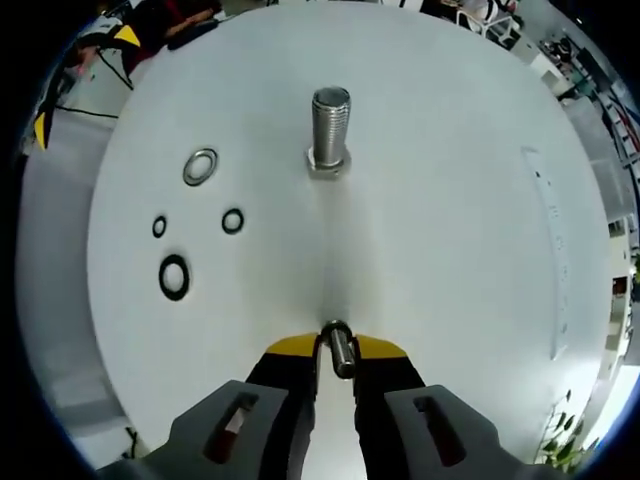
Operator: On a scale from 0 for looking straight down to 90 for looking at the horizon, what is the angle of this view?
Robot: 10°.
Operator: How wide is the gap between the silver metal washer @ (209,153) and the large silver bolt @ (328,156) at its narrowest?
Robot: 7.5cm.
